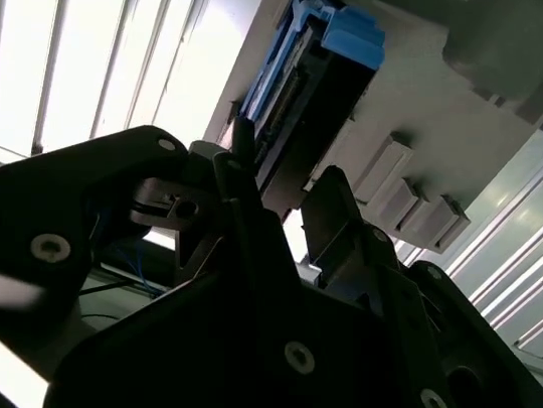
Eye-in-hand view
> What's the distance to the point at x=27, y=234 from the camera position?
around 6.6cm
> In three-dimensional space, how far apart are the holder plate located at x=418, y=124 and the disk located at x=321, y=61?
around 18.7cm
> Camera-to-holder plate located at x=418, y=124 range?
around 27.8cm
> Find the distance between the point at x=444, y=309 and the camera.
around 11.1cm
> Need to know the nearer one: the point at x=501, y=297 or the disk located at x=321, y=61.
the disk located at x=321, y=61
